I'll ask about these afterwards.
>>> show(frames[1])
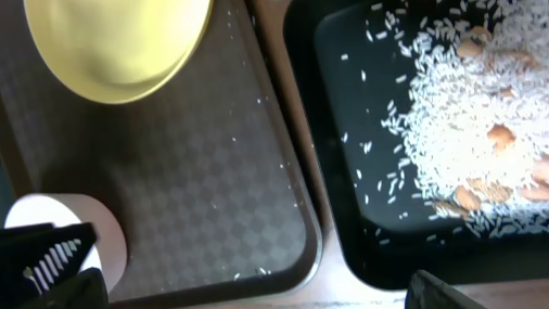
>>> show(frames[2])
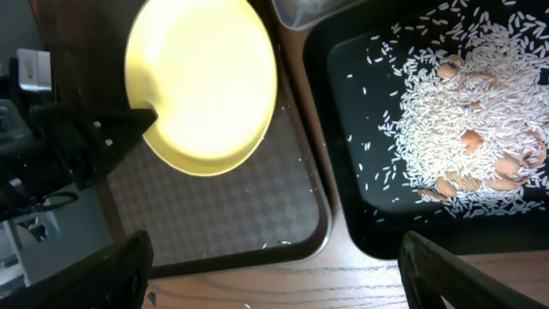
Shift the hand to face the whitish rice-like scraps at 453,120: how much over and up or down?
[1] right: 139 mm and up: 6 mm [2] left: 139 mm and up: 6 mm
[1]
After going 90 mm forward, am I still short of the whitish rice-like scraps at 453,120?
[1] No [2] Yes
[2]
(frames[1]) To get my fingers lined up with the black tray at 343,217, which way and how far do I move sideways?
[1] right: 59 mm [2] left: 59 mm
[1]
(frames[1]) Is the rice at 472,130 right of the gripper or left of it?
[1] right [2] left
[1]
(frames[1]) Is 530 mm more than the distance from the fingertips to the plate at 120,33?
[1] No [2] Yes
[2]
